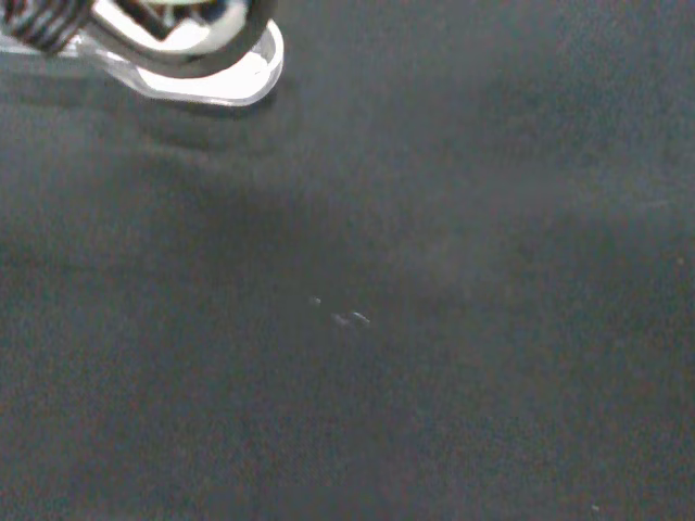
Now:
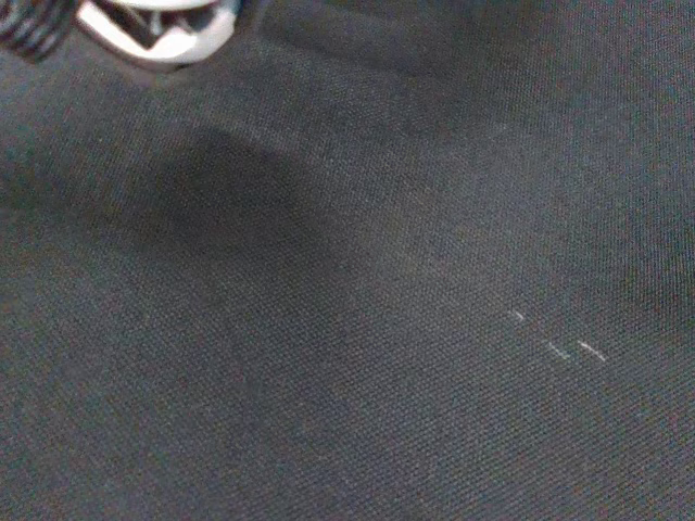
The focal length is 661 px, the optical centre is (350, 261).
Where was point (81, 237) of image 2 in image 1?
[50, 278]
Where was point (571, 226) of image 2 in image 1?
[356, 240]
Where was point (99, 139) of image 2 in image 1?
[59, 217]
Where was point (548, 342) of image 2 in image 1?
[336, 314]
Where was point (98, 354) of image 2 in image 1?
[62, 346]
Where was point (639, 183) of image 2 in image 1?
[402, 208]
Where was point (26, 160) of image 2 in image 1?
[16, 235]
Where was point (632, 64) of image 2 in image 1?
[406, 128]
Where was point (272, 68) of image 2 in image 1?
[166, 159]
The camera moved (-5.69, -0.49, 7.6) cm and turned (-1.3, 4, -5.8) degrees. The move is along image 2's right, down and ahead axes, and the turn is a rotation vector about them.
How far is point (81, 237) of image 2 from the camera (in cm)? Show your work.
In image 1: (50, 278)
Lens distortion: small
Without the rotation = (50, 278) rotated by (1.3, -4, 5.8) degrees = (-7, 229)
Parallax in x = -7 − 81 = -88 px
Pixels from centre = -7 − 350 = -357 px
Depth = (focal length × move right − pixels from centre × move ahead) / parallax = (661 × (-5.69) − (-357) × 7.6) / (-88) = (-3761.09 − (-2713.2)) / (-88) = -1047.89 / (-88) = 11.9 cm
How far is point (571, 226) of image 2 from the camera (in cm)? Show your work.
In image 1: (356, 240)
Lens distortion: small
Without the rotation = (356, 240) rotated by (1.3, -4, 5.8) degrees = (313, 223)
Parallax in x = 313 − 571 = -258 px
Pixels from centre = 313 − 350 = -37 px
Depth = (focal length × move right − pixels from centre × move ahead) / parallax = (661 × (-5.69) − (-37) × 7.6) / (-258) = (-3761.09 − (-281.2)) / (-258) = -3479.89 / (-258) = 13.5 cm
